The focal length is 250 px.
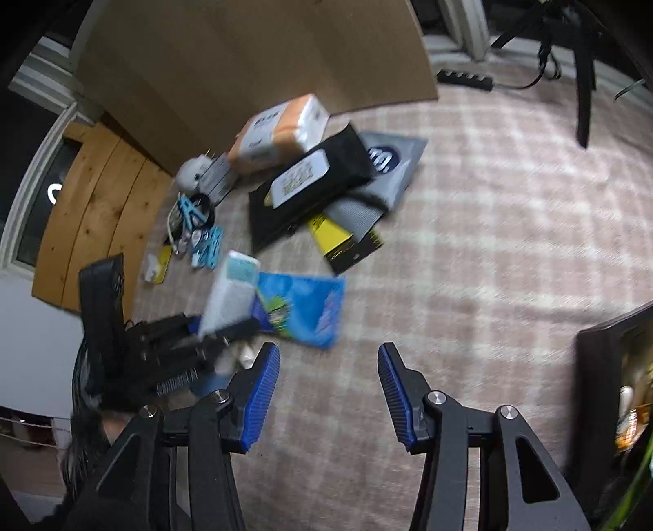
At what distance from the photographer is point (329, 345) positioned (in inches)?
7.59

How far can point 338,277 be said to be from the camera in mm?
204

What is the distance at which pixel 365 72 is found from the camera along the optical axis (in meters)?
0.201

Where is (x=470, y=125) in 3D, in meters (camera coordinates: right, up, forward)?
(0.141, 0.150, 0.183)

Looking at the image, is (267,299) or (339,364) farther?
(267,299)

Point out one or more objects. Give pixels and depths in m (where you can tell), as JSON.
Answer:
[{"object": "brown board", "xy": [245, 53]}, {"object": "cloth-covered bench", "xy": [469, 213], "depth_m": 0.169}]

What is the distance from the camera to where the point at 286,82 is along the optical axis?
0.226 metres

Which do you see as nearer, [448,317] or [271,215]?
[448,317]

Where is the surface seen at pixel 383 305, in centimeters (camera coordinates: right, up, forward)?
(4.2, -2.0, 18.2)

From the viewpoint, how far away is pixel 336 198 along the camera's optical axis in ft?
0.733

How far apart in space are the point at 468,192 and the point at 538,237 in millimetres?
68

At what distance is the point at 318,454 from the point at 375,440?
0.051 m

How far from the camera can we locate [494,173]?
0.541ft

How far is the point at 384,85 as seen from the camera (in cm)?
20.9

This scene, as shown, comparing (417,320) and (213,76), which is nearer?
(417,320)

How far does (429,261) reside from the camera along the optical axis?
0.176 m

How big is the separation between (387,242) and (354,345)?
0.084 metres

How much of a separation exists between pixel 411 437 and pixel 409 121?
26.7 centimetres
